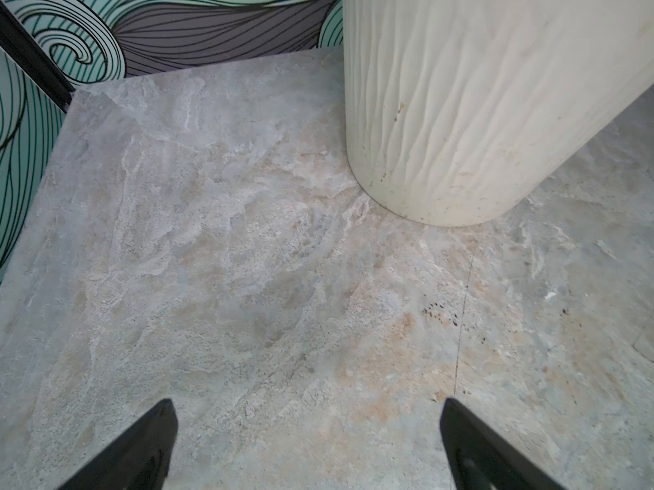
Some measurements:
Query: Estimate the camera's range to the spot at (347,237). Give it in centimeters.
Result: 30.6
Query: How far is the spot at (552,195) from me, looking through this camera, in centimeters?
Result: 32.3
Query: How long would a straight line from the spot at (236,290) to the spot at (347,237) be, in centimeters?
Result: 13.0
